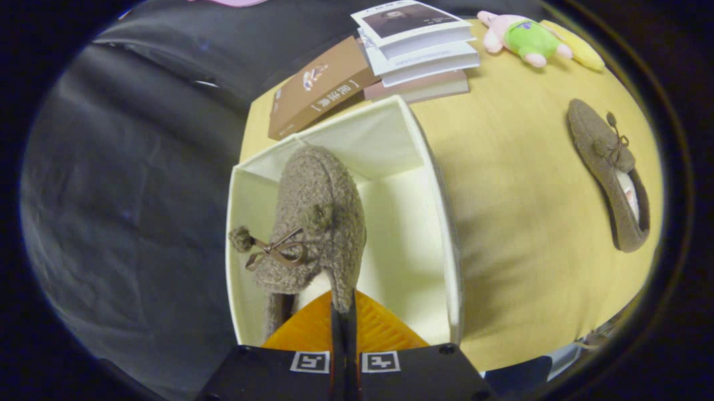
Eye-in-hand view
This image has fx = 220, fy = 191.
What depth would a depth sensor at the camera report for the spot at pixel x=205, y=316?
Roughly 0.468 m

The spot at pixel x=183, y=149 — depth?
Roughly 0.529 m

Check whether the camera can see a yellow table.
Yes

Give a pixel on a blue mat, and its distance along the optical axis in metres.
Blue mat not visible

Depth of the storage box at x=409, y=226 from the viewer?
Roughly 0.267 m

